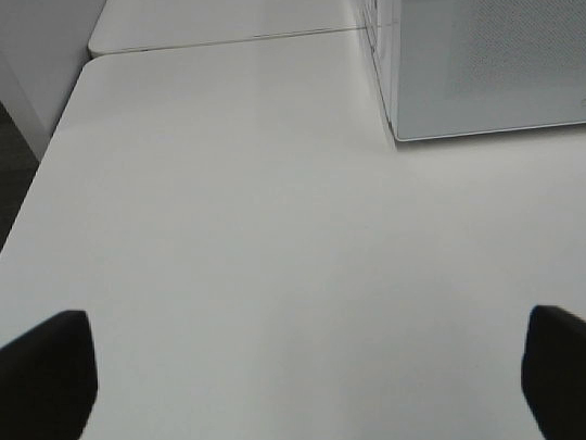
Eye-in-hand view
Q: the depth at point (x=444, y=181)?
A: ~0.49 metres
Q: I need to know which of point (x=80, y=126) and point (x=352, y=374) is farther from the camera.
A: point (x=80, y=126)
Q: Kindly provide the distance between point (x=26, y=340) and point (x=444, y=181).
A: ~0.43 metres
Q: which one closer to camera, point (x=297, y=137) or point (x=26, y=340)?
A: point (x=26, y=340)
